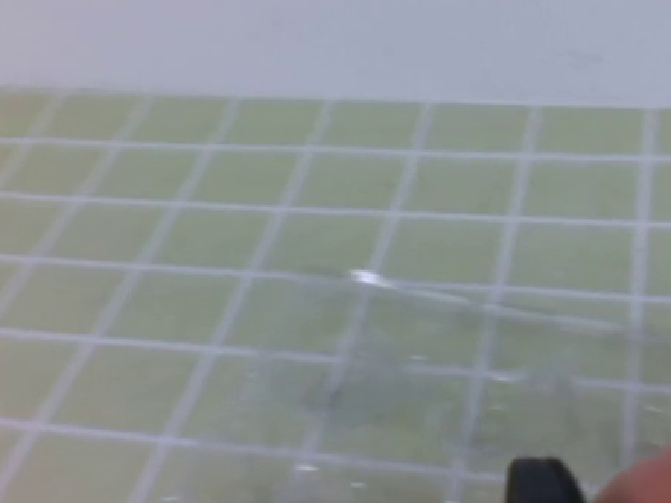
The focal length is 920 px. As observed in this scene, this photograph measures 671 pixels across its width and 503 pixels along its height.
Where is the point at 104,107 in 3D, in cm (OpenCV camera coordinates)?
(-12.1, -7.6, 49.4)

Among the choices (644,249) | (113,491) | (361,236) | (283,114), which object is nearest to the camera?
(113,491)

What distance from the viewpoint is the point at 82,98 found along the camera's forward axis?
50.3 centimetres

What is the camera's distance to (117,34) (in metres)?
0.457

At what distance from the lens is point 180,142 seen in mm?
456

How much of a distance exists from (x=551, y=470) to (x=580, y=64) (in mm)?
304

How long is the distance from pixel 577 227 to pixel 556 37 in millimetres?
81

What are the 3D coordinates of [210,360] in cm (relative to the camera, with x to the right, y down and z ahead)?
(-4.5, 4.0, 33.4)

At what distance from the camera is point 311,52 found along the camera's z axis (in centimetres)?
43.1

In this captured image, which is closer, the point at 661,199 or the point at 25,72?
the point at 661,199

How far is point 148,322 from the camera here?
355 mm

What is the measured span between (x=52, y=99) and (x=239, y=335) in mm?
230

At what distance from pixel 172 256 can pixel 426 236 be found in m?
0.106

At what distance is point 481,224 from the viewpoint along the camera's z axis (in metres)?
0.371

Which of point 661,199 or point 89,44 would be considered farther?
point 89,44

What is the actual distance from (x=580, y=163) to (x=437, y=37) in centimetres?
8.1

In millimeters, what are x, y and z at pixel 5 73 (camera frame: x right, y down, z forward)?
(-174, -94, 500)

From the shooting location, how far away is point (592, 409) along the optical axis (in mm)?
291

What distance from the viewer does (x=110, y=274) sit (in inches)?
15.08

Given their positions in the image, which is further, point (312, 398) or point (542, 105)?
point (542, 105)

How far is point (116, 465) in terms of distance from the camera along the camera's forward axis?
304 mm

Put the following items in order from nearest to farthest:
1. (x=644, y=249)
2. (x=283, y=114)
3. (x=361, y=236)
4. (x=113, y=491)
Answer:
1. (x=113, y=491)
2. (x=644, y=249)
3. (x=361, y=236)
4. (x=283, y=114)
